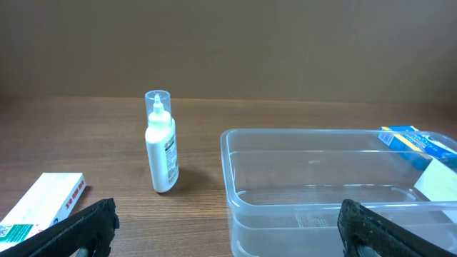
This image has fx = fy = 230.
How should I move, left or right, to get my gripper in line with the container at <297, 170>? right
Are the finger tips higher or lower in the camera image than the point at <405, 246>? Higher
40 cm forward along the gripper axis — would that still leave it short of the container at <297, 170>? Nope
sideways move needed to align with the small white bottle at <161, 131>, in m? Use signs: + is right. -0.084
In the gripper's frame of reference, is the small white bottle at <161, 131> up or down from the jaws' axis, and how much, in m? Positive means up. -0.057
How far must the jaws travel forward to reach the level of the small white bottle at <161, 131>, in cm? 18.4
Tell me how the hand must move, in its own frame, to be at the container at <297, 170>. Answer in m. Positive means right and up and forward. (0.099, -0.130, 0.206)
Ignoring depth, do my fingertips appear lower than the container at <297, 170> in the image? Yep
